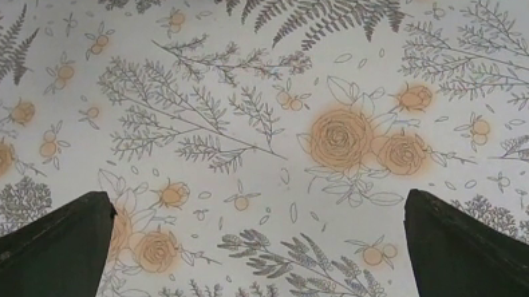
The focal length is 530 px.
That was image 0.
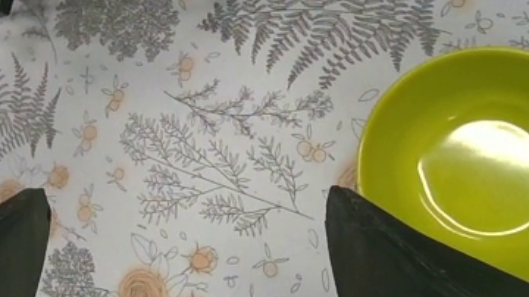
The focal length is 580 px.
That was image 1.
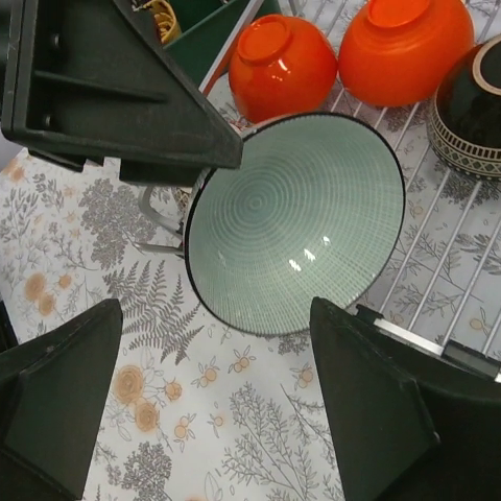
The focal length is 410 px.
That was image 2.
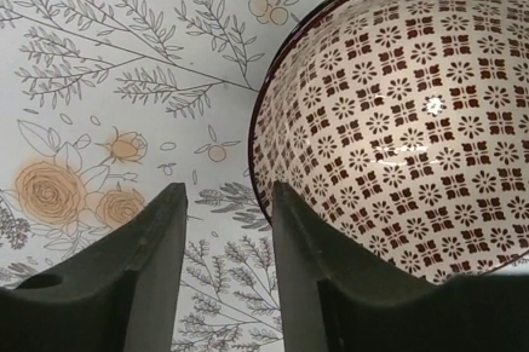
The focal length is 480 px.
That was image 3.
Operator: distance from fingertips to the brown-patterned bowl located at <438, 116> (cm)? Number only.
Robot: 10.4
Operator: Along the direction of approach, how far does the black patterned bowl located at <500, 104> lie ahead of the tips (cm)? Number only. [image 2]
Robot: 16.3
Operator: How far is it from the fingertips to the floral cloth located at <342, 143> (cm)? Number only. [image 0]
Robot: 20.3
